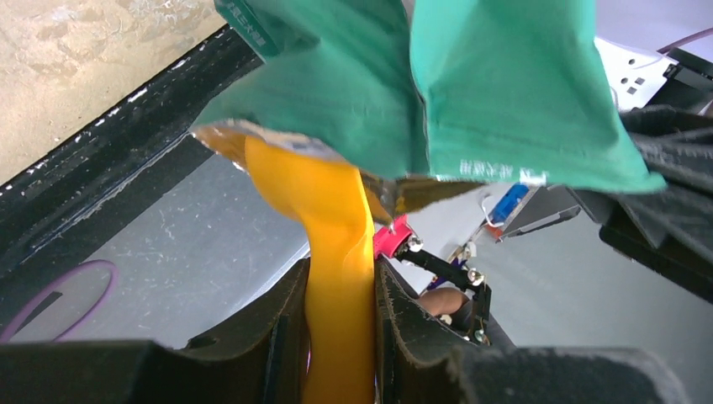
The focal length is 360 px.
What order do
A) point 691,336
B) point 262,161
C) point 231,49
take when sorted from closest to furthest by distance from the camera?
1. point 262,161
2. point 231,49
3. point 691,336

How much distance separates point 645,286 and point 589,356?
352.4 centimetres

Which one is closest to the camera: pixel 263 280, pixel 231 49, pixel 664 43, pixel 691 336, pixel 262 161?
pixel 262 161

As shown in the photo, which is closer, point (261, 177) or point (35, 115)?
point (261, 177)

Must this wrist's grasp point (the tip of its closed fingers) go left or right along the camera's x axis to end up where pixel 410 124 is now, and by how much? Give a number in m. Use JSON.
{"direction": "right", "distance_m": 0.023}

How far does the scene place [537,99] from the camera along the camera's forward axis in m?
0.101

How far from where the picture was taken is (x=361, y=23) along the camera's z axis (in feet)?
0.361

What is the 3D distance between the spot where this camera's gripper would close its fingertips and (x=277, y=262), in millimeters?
600

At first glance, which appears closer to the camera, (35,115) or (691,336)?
(35,115)

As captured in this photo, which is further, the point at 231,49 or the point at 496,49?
the point at 231,49

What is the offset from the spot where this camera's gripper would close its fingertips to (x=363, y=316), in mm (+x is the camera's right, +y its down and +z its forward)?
(8, 11, -34)

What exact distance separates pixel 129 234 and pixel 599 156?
427 mm

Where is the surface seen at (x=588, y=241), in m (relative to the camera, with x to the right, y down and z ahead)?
(1.853, 0.300, 2.926)

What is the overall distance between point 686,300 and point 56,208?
12.032ft

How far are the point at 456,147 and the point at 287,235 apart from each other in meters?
0.595

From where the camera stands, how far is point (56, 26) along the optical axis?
0.236 metres

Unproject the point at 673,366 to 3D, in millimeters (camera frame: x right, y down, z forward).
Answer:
(2199, 1140, 2529)

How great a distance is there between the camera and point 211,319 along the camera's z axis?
654mm

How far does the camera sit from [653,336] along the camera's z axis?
102.86 inches

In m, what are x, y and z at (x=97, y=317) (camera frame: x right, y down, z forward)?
(-0.318, 0.135, 0.428)

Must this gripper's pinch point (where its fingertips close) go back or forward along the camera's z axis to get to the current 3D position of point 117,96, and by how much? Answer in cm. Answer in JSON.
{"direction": "forward", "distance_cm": 14.5}

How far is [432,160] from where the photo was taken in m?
0.108

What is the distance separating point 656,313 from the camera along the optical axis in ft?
8.757

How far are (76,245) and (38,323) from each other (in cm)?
10.5

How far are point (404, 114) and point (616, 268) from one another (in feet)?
11.182

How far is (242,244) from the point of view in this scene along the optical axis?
577 millimetres

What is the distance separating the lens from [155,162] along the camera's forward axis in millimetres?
352
